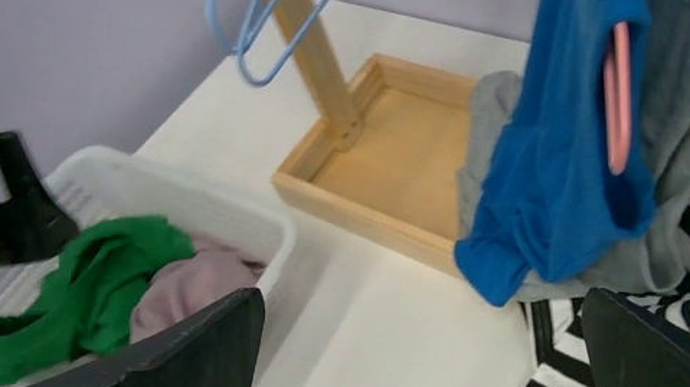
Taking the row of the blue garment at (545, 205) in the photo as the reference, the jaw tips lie below it.
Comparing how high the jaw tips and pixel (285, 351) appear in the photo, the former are higher.
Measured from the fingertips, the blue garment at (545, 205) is 41.3 cm away.
